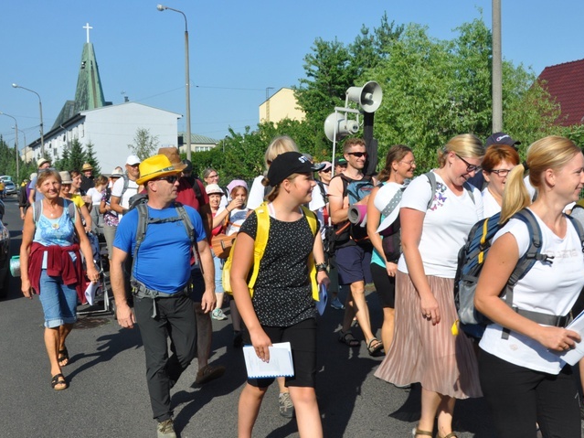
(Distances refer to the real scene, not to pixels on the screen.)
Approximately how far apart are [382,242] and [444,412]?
1617 millimetres

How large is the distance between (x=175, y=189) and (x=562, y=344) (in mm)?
2974

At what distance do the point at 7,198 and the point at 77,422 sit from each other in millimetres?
62343

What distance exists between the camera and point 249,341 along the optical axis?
4072 millimetres

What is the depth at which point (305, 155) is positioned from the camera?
13.7 ft

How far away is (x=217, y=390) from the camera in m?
5.93

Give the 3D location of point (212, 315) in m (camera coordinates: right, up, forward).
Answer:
(-1.01, -1.22, 9.06)

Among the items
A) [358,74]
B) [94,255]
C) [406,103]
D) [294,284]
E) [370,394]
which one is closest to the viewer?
[294,284]

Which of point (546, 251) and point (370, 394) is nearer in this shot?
point (546, 251)

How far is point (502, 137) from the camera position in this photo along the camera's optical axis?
5458 millimetres

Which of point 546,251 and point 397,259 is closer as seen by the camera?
point 546,251

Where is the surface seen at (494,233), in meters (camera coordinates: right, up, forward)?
(0.90, -0.07, 3.13)

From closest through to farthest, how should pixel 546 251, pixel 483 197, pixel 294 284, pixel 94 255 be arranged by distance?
pixel 546 251 → pixel 294 284 → pixel 483 197 → pixel 94 255

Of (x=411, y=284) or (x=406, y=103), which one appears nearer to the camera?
(x=411, y=284)

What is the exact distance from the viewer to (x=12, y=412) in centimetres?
551

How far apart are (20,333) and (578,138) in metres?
10.6

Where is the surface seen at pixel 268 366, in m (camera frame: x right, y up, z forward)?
(-0.13, -0.81, 3.90)

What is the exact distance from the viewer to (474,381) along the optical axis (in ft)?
13.8

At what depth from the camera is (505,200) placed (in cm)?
309

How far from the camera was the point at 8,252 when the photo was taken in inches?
429

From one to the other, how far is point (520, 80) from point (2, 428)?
21296 mm

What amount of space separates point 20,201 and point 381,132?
1297 centimetres

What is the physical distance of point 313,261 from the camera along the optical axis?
14.0ft
